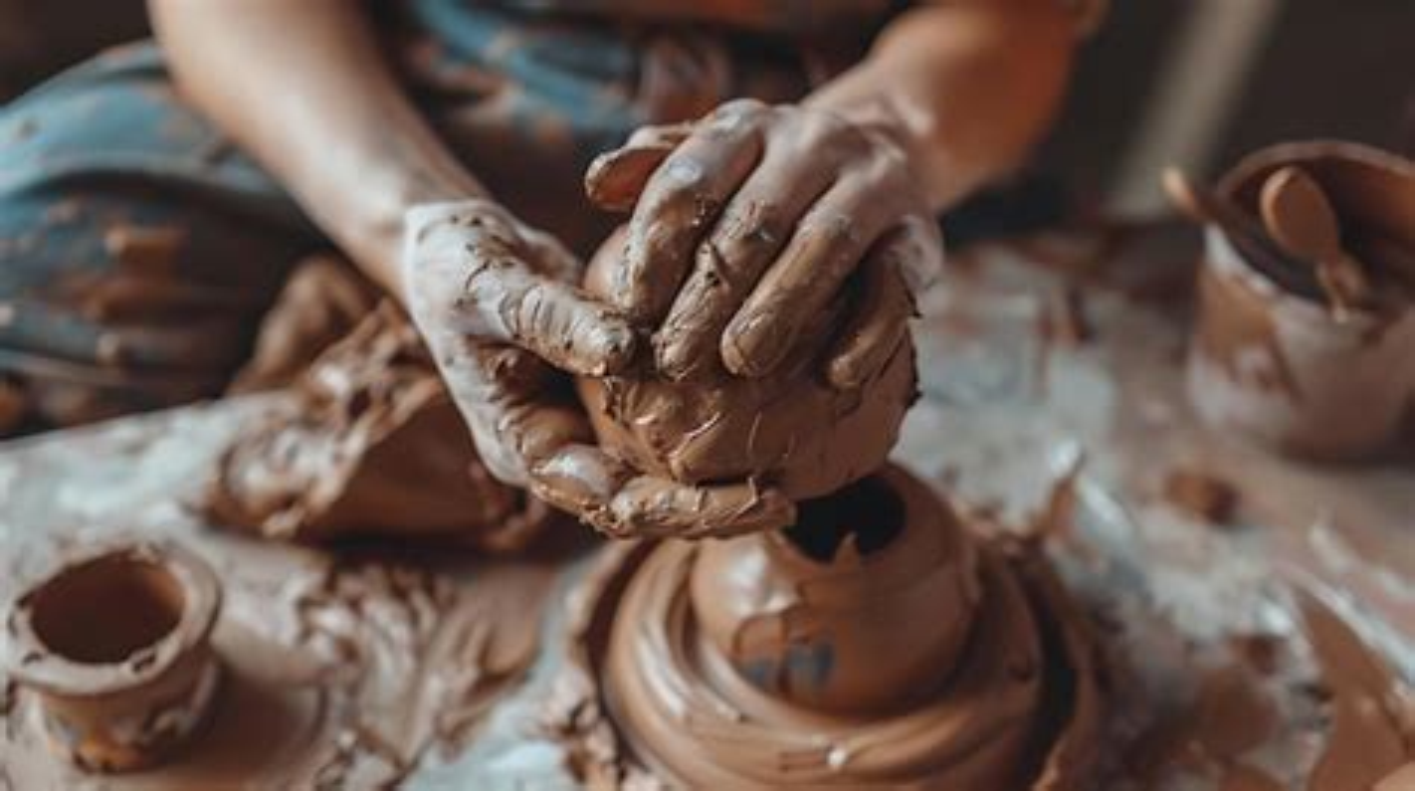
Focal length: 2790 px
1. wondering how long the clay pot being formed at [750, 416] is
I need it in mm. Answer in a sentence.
A ruler laid along the clay pot being formed at [750, 416] would read about 93 mm.
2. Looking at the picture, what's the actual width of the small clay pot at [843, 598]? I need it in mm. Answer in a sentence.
The small clay pot at [843, 598] is approximately 90 mm in width.
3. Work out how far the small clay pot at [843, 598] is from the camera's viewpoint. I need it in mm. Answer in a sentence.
From where the picture was taken, the small clay pot at [843, 598] is about 885 mm away.
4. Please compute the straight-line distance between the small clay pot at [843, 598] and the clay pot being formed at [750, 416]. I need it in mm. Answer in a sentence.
The small clay pot at [843, 598] and the clay pot being formed at [750, 416] are 101 mm apart.
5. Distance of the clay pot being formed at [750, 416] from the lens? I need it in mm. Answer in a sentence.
The distance between the camera and the clay pot being formed at [750, 416] comes out to 809 mm.
